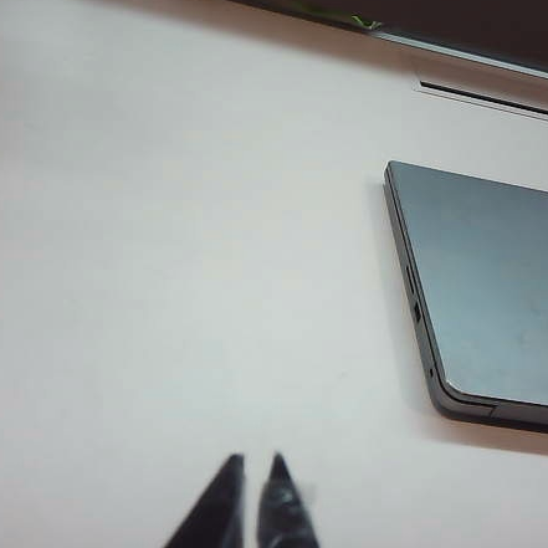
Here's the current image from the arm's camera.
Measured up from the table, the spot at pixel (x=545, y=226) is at 1.9 cm.
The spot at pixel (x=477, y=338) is 2.0 cm above the table.
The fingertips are 13.5 cm off the table.
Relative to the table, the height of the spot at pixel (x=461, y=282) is 2.0 cm.
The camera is 22.4 cm above the table.
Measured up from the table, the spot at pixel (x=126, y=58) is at 0.0 cm.
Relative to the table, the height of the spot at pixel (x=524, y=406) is 1.9 cm.
